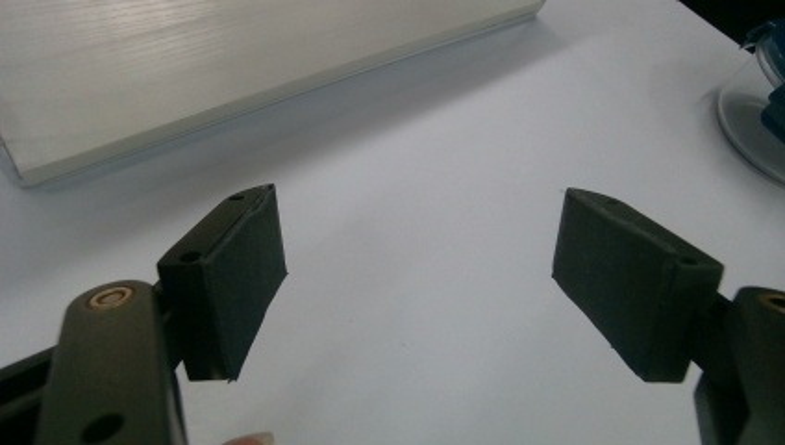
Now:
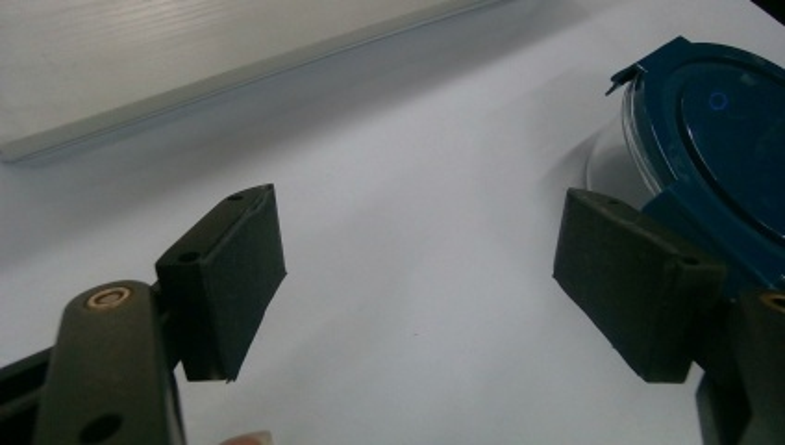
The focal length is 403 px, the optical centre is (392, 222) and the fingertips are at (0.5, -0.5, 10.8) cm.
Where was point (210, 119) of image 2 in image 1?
[214, 145]
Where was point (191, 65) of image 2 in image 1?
[197, 97]
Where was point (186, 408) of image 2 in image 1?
[188, 410]
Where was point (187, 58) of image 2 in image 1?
[194, 90]
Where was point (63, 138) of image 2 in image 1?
[78, 164]
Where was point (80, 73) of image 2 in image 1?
[95, 105]
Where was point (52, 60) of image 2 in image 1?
[70, 94]
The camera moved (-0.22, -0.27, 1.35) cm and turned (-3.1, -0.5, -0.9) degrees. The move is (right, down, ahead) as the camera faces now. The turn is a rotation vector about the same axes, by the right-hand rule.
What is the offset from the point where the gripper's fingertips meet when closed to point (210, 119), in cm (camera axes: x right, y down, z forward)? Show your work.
Match in image 1: (214, 145)
Lens distortion: small
With the camera's turn undone = (214, 145) rotated by (3.1, 0.5, 0.9) degrees = (217, 120)
Disparity in x = 217 - 210 = 7 px, too small to triangulate
Depth: about 20.2 cm
Right of the camera = (x - centre x) * depth / focal length = (210 - 392) * 20.2 / 403 = -9.1 cm
Down from the camera = (y - centre y) * depth / focal length = (119 - 222) * 20.2 / 403 = -5.2 cm
Offset = (right, down, depth) - fingertips = (-9.1, -5.2, 20.2) - (0.5, -0.5, 10.8) = (-9.6, -4.7, 9.4) cm
Between the fingers? no
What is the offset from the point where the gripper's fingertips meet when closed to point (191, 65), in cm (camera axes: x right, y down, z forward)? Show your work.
Match in image 1: (197, 97)
Lens distortion: small
With the camera's turn undone = (197, 97) rotated by (3.1, 0.5, 0.9) degrees = (200, 70)
Disparity in x = 200 - 191 = 9 px, too small to triangulate
Depth: about 19.8 cm
Right of the camera: about -10.0 cm
Down from the camera: about -7.8 cm
Offset = (right, down, depth) - fingertips = (-10.0, -7.8, 19.8) - (0.5, -0.5, 10.8) = (-10.5, -7.3, 9.0) cm
Between the fingers? no
